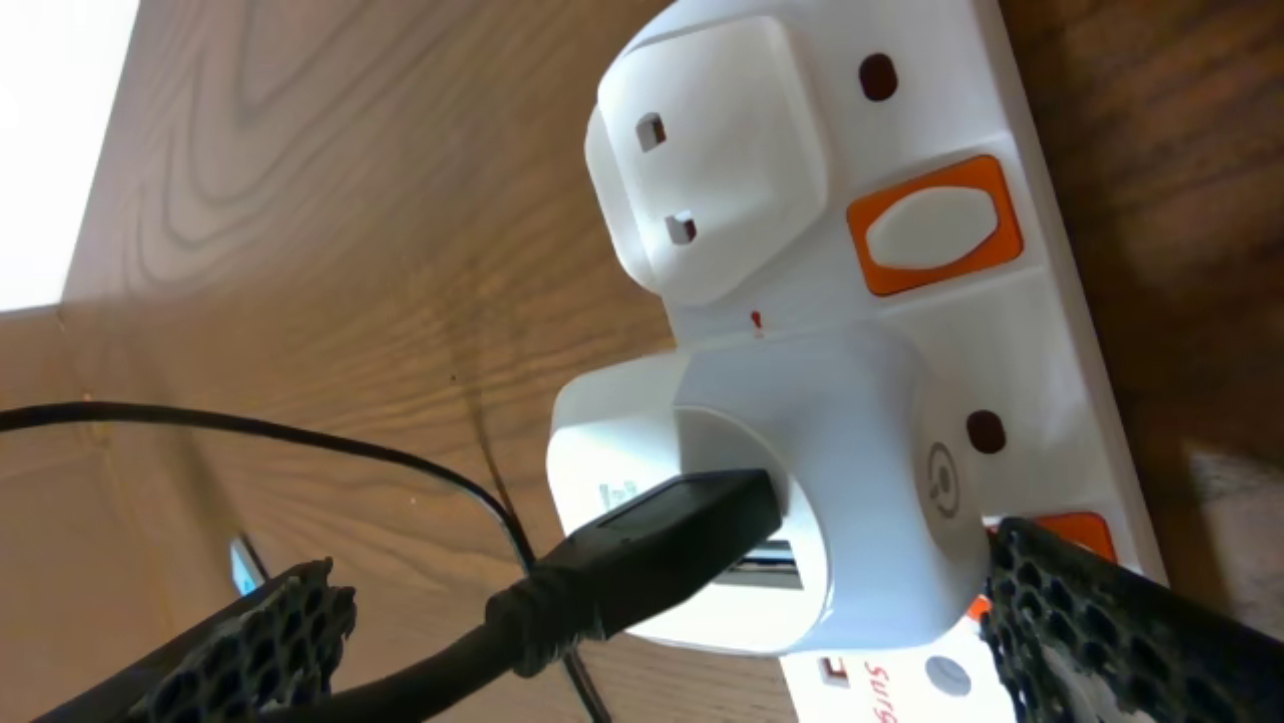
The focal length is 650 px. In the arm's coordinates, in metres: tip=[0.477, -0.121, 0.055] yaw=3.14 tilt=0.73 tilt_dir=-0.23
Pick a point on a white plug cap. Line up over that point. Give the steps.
White plug cap: pixel (701, 149)
Spot straight below the gripper: (835, 455)
Gap right in the picture ≈ -0.015 m
Gap up in the picture ≈ 0.063 m
Picture right, in the arm's axes = (cos(yaw), sin(yaw)) = (cos(3.14), sin(3.14)) = (-1.000, 0.002)
Picture up, in the arm's axes = (-sin(yaw), cos(yaw)) = (-0.002, -1.000)
Move = gap right * picture right + gap up * picture up = -0.015 * (-1.000, 0.002) + 0.063 * (-0.002, -1.000) = (0.015, -0.063) m
Goal = tip + move = (0.477, -0.121) + (0.015, -0.063) = (0.492, -0.184) m
Distance to move = sqrt(0.015^2 + (-0.063)^2) = 0.065 m
Lined up already (within 0.02 m)? 0.065 >= 0.02, so no
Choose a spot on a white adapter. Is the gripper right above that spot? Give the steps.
White adapter: pixel (805, 462)
Spot straight below the gripper: (835, 455)
Gap right in the picture ≈ 0.022 m (as if seen from straight overhead; perspective puts the point's pixel left of the landing spot)
Gap up in the picture ≈ 0.026 m
Picture right, in the arm's axes = (cos(yaw), sin(yaw)) = (cos(3.14), sin(3.14)) = (-1.000, 0.002)
Picture up, in the arm's axes = (-sin(yaw), cos(yaw)) = (-0.002, -1.000)
Move = gap right * picture right + gap up * picture up = 0.022 * (-1.000, 0.002) + 0.026 * (-0.002, -1.000) = (-0.022, -0.026) m
Goal = tip + move = (0.477, -0.121) + (-0.022, -0.026) = (0.455, -0.147) m
Distance to move = sqrt((-0.022)^2 + (-0.026)^2) = 0.034 m
Lined up (within 0.02 m)? 0.034 >= 0.02, so no
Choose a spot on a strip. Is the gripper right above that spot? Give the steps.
Strip: pixel (1044, 344)
Spot straight below the gripper: (835, 455)
Gap right in the picture ≈ 0.039 m
Gap up in the picture ≈ 0.036 m
Picture right, in the arm's axes = (cos(yaw), sin(yaw)) = (cos(3.14), sin(3.14)) = (-1.000, 0.002)
Picture up, in the arm's axes = (-sin(yaw), cos(yaw)) = (-0.002, -1.000)
Move = gap right * picture right + gap up * picture up = 0.039 * (-1.000, 0.002) + 0.036 * (-0.002, -1.000) = (-0.039, -0.036) m
Goal = tip + move = (0.477, -0.121) + (-0.039, -0.036) = (0.438, -0.157) m
Distance to move = sqrt((-0.039)^2 + (-0.036)^2) = 0.053 m
Lined up (within 0.02 m)? 0.053 >= 0.02, so no
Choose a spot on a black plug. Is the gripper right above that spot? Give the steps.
Black plug: pixel (643, 543)
Spot straight below the gripper: (835, 455)
Gap right in the picture ≈ 0.016 m (as if seen from straight overhead; perspective puts the point's pixel left of the landing spot)
Gap up in the picture ≈ 0.023 m (as if seen from straight overhead; perspective puts the point's pixel below the landing spot)
Picture right, in the arm's axes = (cos(yaw), sin(yaw)) = (cos(3.14), sin(3.14)) = (-1.000, 0.002)
Picture up, in the arm's axes = (-sin(yaw), cos(yaw)) = (-0.002, -1.000)
Move = gap right * picture right + gap up * picture up = 0.016 * (-1.000, 0.002) + 0.023 * (-0.002, -1.000) = (-0.016, -0.023) m
Goal = tip + move = (0.477, -0.121) + (-0.016, -0.023) = (0.461, -0.144) m
Distance to move = sqrt((-0.016)^2 + (-0.023)^2) = 0.028 m
Lined up (within 0.02 m)? 0.028 >= 0.02, so no
